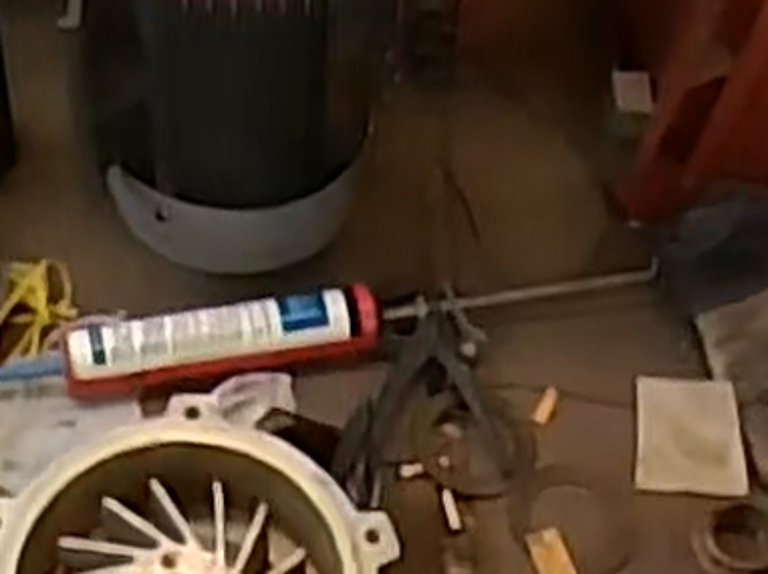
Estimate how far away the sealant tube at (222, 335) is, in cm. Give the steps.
Endpoints: (65, 366), (381, 319)
Actual size: about 25.3 cm
Size in pixels = sqrt((381 - 65)^2 + (366 - 319)^2) = 319 px
Focal length: about 1420 px
Depth = focal length * actual size / size in pixels = 1420 * 25.3 / 319 = 112.6 cm
